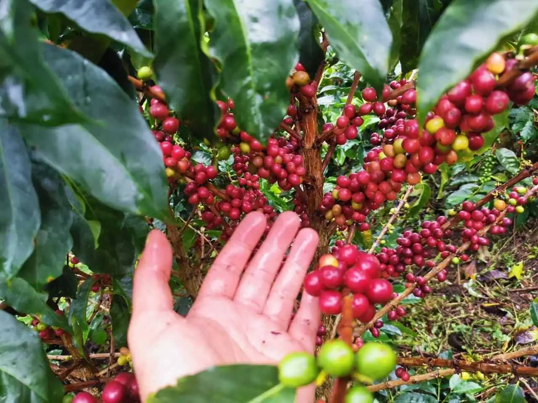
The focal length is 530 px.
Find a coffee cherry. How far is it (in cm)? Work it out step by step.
Location: (297, 370)
Endpoints: (278, 376), (316, 363)
Apparent size = sqrt((316 - 278)^2 + (376 - 363)^2) = 40 px
Actual size: about 1.5 cm
Distance from the camera = focal length * actual size / apparent size = 530 * 1.5 / 40 = 19.9 cm
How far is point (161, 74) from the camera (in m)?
0.227
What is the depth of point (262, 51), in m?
0.214
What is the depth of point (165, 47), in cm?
22.4
